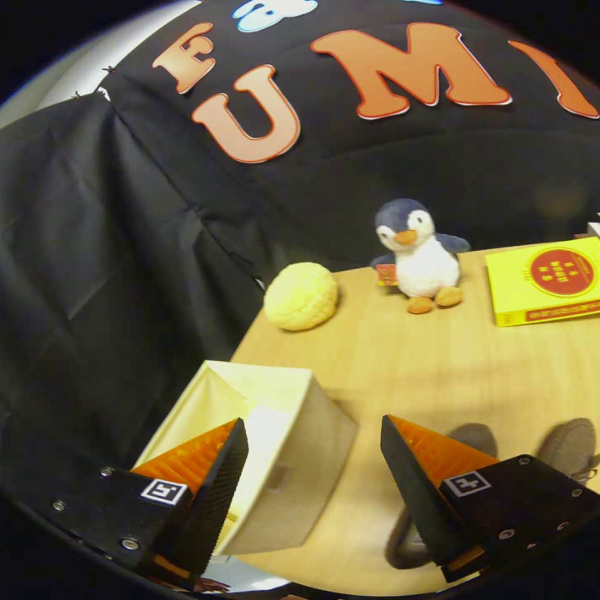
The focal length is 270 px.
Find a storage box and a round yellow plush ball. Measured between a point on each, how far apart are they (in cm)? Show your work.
Storage box: pixel (278, 450), depth ≈ 21.2 cm
Round yellow plush ball: pixel (301, 296), depth ≈ 53.3 cm
Difference across the image ≈ 17.5 cm
Depth difference = 53.3 - 21.2 = 32.1 cm
Straight-line distance = √(difference across the image² + depth difference²) = √(17.5² + 32.1²) = 36.6 cm
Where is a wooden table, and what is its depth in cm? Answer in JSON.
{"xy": [437, 367], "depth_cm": 38.7}
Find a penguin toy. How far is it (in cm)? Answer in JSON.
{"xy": [422, 257], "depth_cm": 44.3}
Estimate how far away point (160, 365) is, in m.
0.781
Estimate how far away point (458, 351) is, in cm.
38.9
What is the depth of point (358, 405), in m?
0.396
